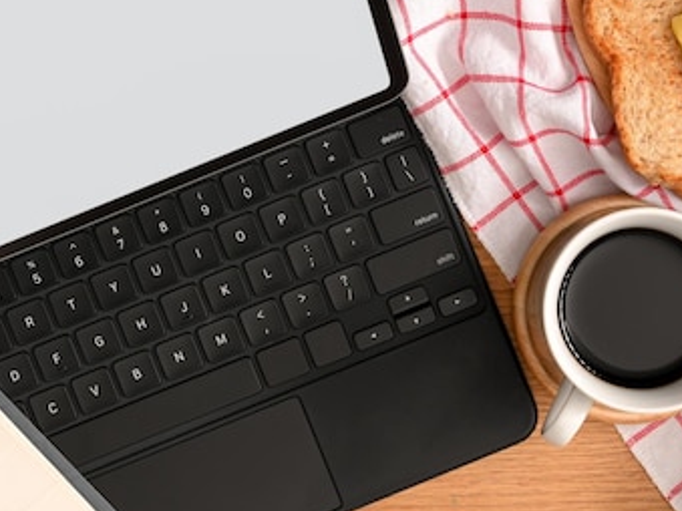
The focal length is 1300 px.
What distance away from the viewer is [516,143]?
31.6 inches

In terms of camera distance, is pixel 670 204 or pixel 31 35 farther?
pixel 670 204

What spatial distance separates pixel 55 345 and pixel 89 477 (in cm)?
8

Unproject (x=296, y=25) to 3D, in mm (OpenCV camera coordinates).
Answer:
(-24, -126, 714)

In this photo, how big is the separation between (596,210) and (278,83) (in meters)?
0.21

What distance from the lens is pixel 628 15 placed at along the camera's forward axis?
0.78 metres

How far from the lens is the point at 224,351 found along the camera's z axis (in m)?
0.77

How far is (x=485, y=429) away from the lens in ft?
2.59

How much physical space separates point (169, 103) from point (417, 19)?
17cm

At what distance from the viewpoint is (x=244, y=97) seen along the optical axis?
734mm

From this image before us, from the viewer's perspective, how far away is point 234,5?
707 mm

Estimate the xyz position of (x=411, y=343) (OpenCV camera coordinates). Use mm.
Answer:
(42, 52, 784)

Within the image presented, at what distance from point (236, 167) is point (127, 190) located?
0.22ft

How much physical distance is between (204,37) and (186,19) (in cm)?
1

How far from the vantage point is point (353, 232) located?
0.77 m

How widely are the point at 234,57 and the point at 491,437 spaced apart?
27cm

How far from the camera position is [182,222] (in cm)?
76

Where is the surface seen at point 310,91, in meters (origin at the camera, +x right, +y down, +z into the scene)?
(-0.02, -0.09, 0.73)

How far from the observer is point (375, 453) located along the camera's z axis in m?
0.79
